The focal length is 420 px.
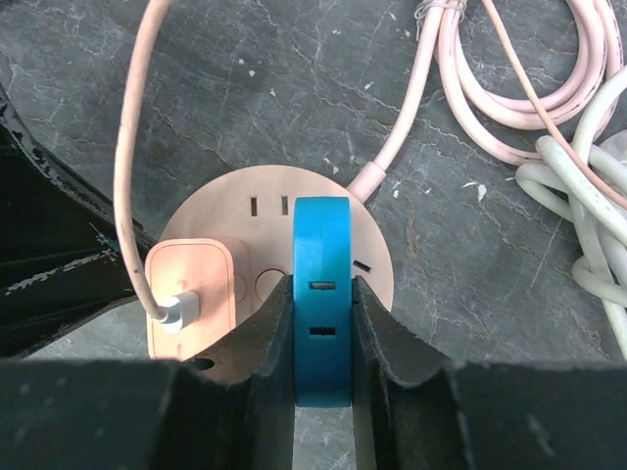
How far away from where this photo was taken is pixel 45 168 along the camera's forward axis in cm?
11.2

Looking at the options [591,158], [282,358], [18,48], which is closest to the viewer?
[282,358]

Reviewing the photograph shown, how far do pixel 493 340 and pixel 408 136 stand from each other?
10.8 cm

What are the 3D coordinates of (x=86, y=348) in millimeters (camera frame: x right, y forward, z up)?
(-107, 203, -54)

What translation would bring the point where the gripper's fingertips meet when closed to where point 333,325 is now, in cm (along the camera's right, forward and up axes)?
(0.2, -3.2, -0.8)

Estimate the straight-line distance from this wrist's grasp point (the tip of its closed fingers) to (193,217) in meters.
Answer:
0.06

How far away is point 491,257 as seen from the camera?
0.672 feet

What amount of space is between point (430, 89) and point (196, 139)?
115mm

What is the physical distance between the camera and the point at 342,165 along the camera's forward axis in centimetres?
20.3

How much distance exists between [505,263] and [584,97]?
3.44 inches

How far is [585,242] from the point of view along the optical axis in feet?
0.60

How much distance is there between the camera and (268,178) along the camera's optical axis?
17.4 cm

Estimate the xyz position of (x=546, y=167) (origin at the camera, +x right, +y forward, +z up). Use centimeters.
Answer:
(10.5, 18.6, 3.0)

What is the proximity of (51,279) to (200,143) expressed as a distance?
3.77 inches

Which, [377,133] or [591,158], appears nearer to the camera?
[591,158]

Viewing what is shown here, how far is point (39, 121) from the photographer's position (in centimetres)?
20.2

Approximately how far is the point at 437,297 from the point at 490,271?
0.096ft

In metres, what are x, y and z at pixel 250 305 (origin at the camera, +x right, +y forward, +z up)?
(-0.025, 0.171, -0.029)

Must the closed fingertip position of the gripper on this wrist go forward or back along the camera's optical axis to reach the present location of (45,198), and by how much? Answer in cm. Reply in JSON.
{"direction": "back", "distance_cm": 3.2}

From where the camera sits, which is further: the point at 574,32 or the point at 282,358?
the point at 574,32

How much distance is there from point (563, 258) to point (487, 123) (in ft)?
0.25

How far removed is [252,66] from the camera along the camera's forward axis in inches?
7.98

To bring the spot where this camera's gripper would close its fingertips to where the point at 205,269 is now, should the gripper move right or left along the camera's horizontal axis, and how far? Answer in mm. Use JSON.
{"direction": "left", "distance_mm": 39}

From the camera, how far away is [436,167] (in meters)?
0.20

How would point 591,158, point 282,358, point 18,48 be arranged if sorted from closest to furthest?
point 282,358
point 591,158
point 18,48

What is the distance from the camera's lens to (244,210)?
0.17m

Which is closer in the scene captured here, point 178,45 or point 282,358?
point 282,358
